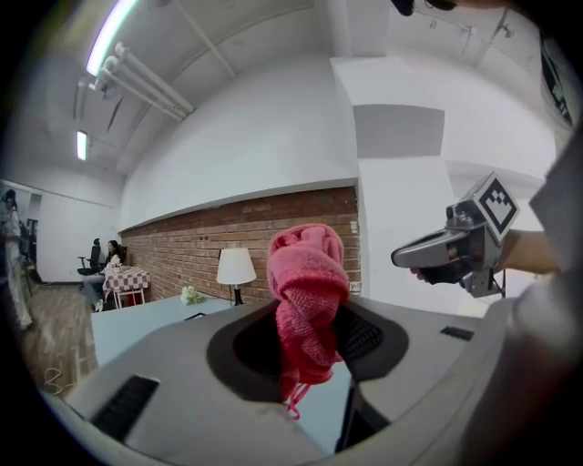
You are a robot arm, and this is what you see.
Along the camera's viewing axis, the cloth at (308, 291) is 8.0 centimeters out.
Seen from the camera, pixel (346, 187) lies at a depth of 69.7 centimeters.
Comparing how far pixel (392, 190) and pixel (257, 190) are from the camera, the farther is pixel (257, 190).
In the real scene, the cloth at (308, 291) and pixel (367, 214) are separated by 48.5 centimeters, point to point.
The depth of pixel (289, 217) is 76.6 centimeters.
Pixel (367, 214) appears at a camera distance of 48.1 centimeters.
